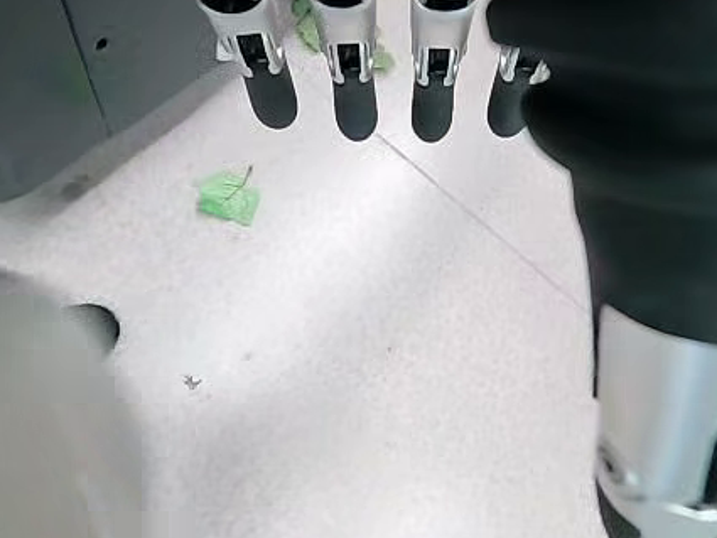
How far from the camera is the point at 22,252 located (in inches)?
24.28

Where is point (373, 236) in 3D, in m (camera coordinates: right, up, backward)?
(0.021, 0.042, -0.700)

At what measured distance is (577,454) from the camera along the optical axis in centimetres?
66.1

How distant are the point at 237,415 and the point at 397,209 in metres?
0.33

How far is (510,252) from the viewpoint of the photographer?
73.5cm

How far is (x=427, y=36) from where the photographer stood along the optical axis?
155 mm

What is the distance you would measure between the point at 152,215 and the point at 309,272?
18.9 cm

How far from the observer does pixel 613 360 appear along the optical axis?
0.234 ft

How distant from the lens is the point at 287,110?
0.602 feet

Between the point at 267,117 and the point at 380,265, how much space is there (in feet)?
1.68

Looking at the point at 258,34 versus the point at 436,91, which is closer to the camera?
the point at 258,34

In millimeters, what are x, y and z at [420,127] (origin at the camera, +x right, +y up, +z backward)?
(24, 53, -201)

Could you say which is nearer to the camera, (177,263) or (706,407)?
(706,407)

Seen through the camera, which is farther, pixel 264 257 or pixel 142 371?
pixel 264 257

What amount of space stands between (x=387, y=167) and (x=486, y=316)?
0.25 metres

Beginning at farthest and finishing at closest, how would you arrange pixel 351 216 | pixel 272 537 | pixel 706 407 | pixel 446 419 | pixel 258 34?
pixel 351 216 → pixel 446 419 → pixel 272 537 → pixel 258 34 → pixel 706 407

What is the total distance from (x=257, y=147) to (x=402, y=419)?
39.1 cm

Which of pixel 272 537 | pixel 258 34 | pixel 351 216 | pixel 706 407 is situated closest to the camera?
pixel 706 407

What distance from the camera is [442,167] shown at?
0.76 m

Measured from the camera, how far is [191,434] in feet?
1.92

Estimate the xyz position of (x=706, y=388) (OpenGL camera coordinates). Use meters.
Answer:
(0.044, -0.015, -0.062)

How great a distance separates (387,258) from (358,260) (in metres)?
0.04

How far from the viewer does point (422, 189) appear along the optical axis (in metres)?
0.74
